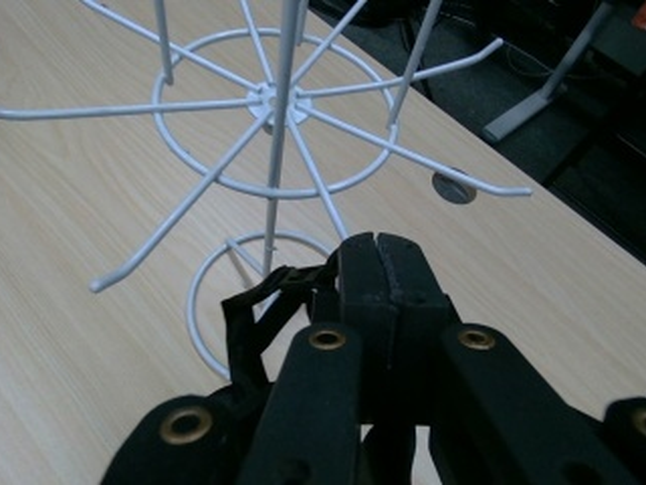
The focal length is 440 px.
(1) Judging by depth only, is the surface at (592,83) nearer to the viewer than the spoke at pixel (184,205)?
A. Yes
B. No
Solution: B
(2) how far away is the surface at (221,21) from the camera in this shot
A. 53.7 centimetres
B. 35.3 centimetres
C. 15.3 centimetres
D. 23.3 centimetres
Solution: A
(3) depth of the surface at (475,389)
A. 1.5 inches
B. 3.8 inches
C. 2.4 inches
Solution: C
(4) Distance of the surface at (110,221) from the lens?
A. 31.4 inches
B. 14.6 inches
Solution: B
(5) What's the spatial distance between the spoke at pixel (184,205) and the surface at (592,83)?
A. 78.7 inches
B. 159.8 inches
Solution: A
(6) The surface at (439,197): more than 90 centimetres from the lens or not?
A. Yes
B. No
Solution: B
